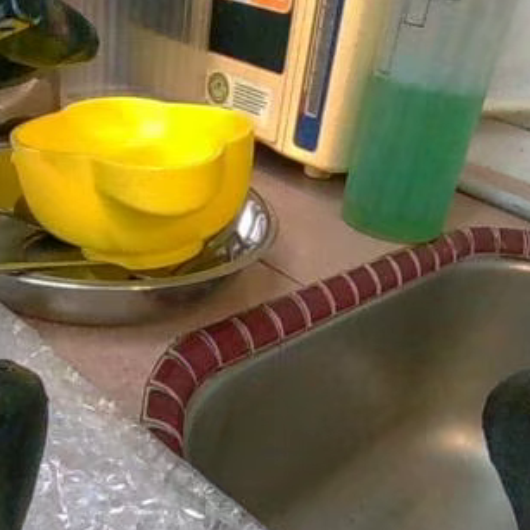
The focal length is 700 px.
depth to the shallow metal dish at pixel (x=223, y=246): 33 cm
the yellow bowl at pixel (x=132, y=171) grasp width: 10 cm
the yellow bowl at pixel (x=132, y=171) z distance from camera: 25 cm
